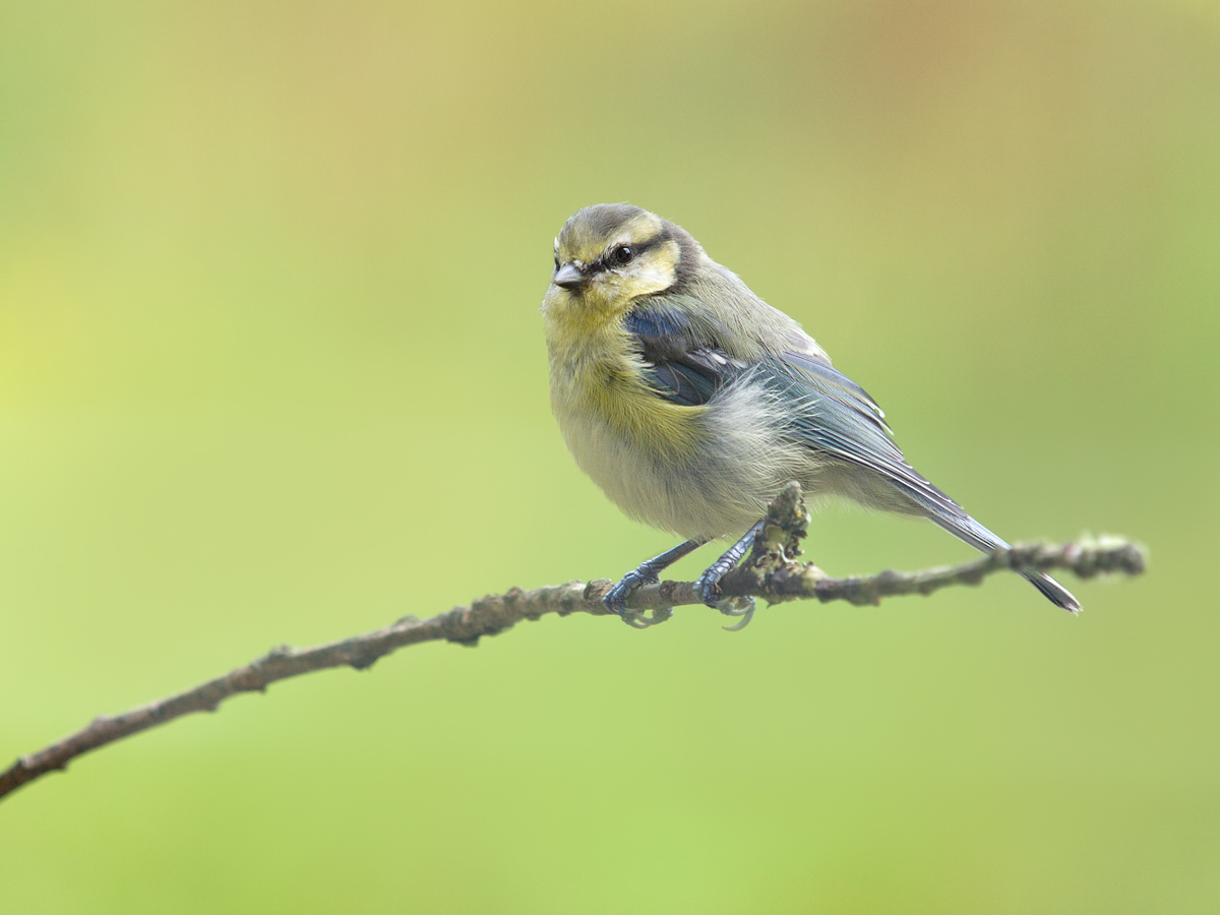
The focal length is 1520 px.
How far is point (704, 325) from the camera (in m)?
0.269
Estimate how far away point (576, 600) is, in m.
0.217
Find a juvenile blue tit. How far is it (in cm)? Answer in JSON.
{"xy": [710, 398], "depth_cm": 26.2}
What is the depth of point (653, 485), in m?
0.261
